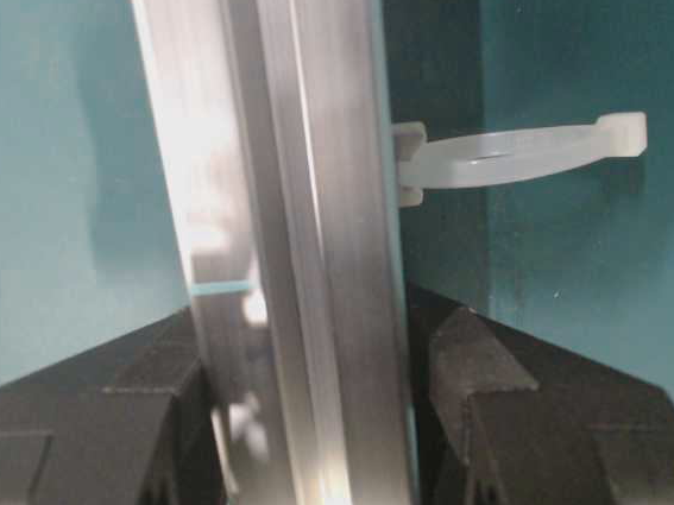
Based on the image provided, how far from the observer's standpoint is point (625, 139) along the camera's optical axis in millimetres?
145

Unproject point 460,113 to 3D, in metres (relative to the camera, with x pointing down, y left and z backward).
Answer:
(-0.027, -0.024, -0.152)

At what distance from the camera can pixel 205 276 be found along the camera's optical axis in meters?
0.106

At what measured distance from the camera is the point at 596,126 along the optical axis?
148 mm

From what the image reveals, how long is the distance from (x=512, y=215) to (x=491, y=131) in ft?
0.062

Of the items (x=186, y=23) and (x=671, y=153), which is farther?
(x=671, y=153)

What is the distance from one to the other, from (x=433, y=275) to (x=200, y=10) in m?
0.085

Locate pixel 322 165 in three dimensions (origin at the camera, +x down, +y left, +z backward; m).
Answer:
(-0.012, 0.002, -0.103)

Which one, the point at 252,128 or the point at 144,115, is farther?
the point at 144,115

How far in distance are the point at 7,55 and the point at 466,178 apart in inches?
3.53

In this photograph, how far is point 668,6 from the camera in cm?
14.6

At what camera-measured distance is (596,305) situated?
0.557ft

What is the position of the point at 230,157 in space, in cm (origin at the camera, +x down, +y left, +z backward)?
(-1.3, 1.4, -10.3)

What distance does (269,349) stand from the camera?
108 mm

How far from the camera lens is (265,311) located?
107mm

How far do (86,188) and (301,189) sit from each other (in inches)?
2.70

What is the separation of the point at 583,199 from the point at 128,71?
94 millimetres

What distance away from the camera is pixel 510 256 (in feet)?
0.539

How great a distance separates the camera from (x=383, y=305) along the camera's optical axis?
0.353ft

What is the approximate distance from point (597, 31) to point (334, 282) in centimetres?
7.9

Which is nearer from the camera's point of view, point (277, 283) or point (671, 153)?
point (277, 283)
